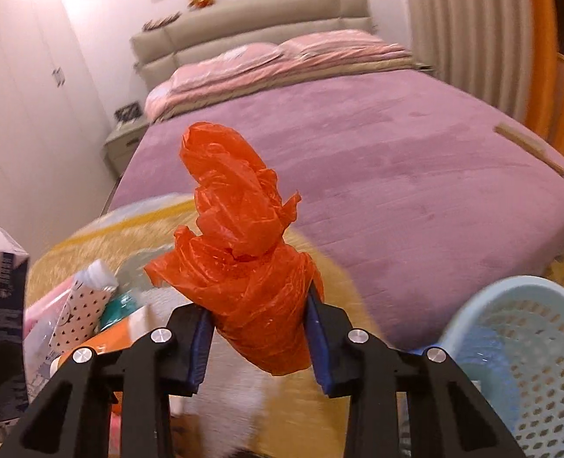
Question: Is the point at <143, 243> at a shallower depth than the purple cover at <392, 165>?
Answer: yep

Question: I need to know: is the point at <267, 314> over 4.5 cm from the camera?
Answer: yep

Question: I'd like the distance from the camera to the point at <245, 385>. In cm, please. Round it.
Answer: Estimated at 18 cm.

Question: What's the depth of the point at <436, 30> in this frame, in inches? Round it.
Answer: It's roughly 59 in from the lens.

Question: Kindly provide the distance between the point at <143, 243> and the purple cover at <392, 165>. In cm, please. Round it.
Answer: Best guess: 63 cm.

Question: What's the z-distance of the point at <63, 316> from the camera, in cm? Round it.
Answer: 18 cm, roughly.

